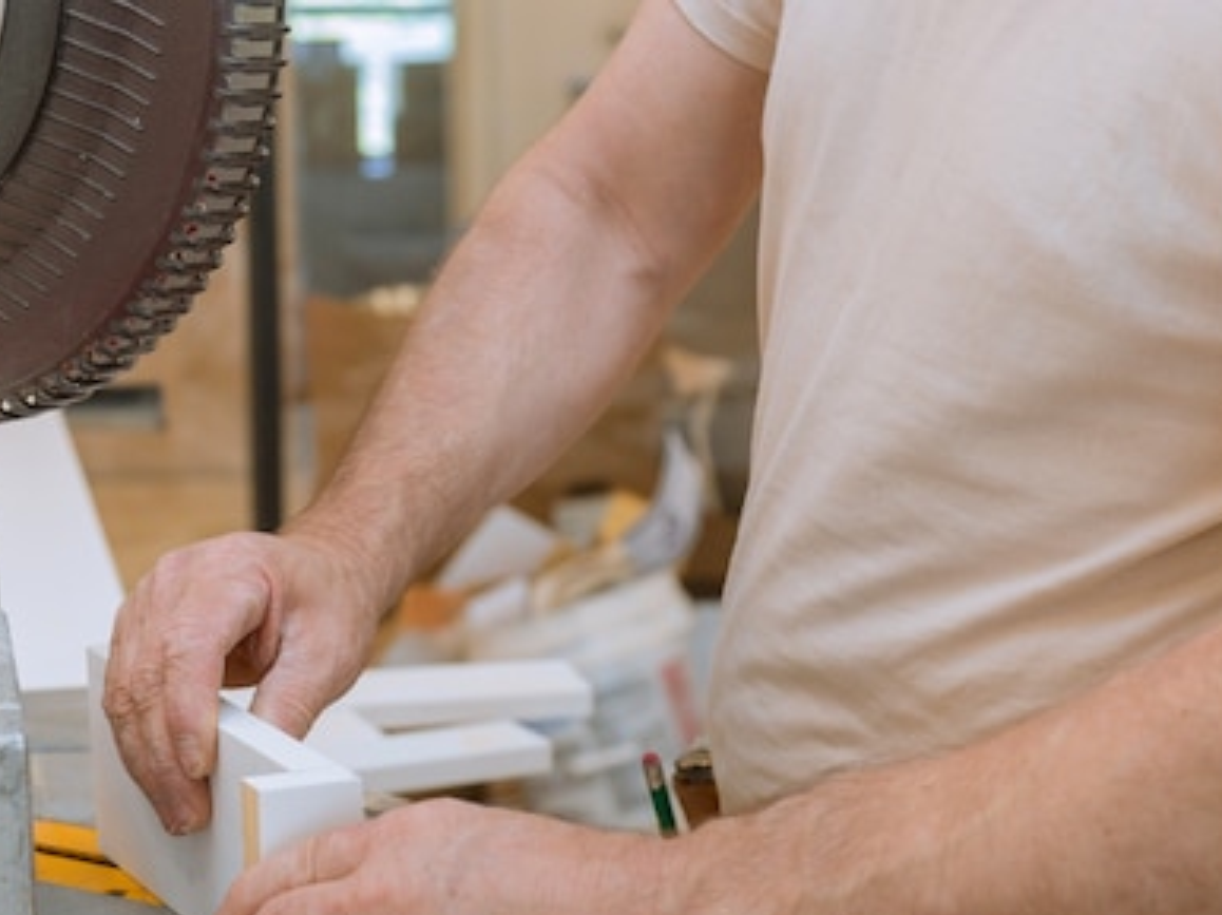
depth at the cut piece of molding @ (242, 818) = 131cm
